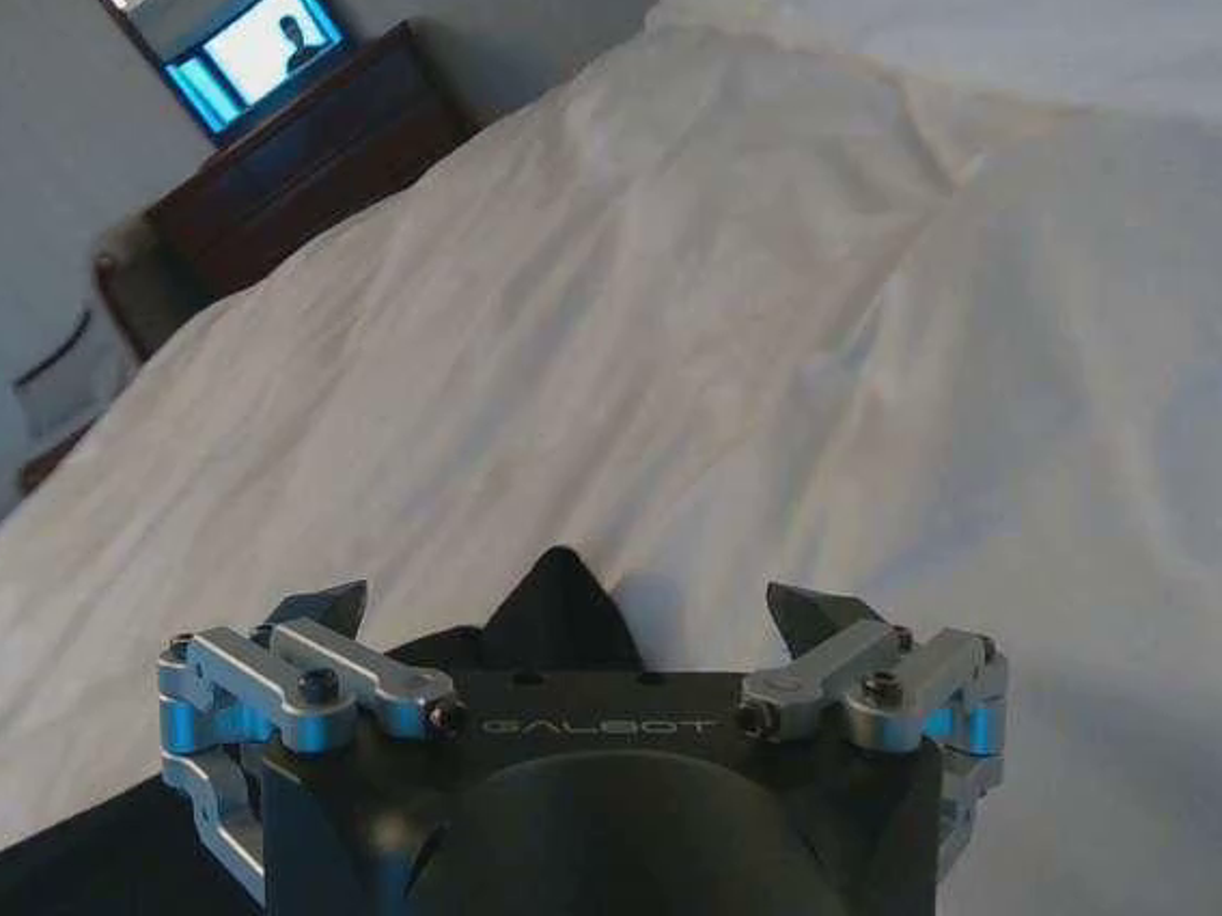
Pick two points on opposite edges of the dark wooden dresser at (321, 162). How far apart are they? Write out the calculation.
Actual size ~ 111.6 cm
Edges: (185, 264), (436, 77)
Size in the image = sqrt((436 - 185)**2 + (264 - 77)**2) = 313 px
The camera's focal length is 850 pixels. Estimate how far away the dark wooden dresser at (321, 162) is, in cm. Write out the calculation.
Depth = focal length * actual size / size in the image = 850 * 111.6 / 313 = 303.1 cm
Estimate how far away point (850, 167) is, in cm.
49.4
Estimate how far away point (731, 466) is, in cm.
33.4
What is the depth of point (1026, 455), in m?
0.255
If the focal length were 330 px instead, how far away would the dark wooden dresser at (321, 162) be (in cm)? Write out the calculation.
Depth = focal length * actual size / size in the image = 330 * 111.6 / 313 = 117.7 cm
